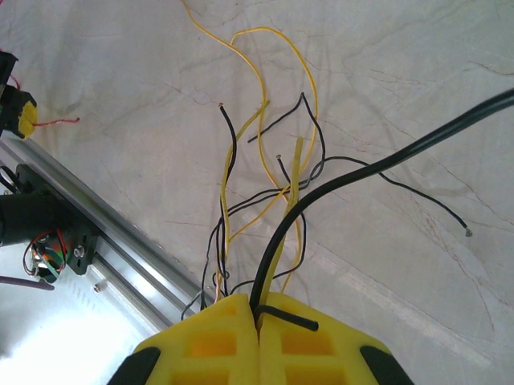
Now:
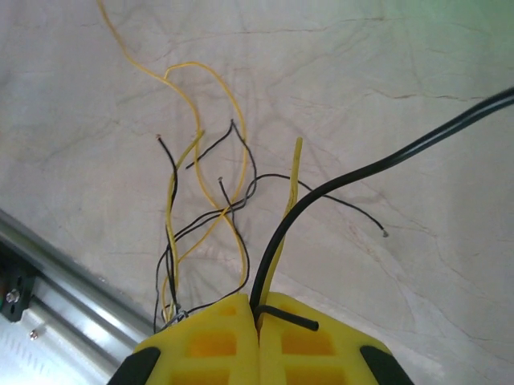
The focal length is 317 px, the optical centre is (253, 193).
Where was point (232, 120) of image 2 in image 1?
[302, 93]
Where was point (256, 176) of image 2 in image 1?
[324, 157]
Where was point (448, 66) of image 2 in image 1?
out of view
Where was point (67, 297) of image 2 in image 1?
[126, 258]
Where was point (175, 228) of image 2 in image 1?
[229, 202]
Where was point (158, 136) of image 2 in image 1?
[220, 105]
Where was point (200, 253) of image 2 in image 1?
[256, 230]
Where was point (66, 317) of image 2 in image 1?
[124, 276]
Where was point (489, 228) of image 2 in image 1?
out of view
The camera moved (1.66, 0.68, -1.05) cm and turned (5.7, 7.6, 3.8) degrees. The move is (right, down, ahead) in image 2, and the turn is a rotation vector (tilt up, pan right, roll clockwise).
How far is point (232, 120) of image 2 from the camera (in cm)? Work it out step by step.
In image 1: (302, 93)
Lens distortion: small
Corrected for the turn = (302, 93) rotated by (-5.7, -7.6, -3.8) degrees = (253, 126)
Parallax in x = 253 − 232 = 21 px
Pixels from centre = 253 − 253 = 0 px
Depth = (focal length × move right − pixels from centre × move ahead) ÷ parallax = (317 × 1.66 − 0 × (-1.05)) ÷ 21 = (526.22 − 0) ÷ 21 = 526.22 ÷ 21 = 25.1 cm
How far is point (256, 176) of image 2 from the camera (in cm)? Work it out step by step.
In image 1: (324, 157)
Lens distortion: small
Corrected for the turn = (324, 157) rotated by (-5.7, -7.6, -3.8) degrees = (279, 186)
Parallax in x = 279 − 256 = 23 px
Pixels from centre = 279 − 253 = 26 px
Depth = (focal length × move right − pixels from centre × move ahead) ÷ parallax = (317 × 1.66 − 26 × (-1.05)) ÷ 23 = (526.22 − (-27.3)) ÷ 23 = 553.52 ÷ 23 = 24.1 cm
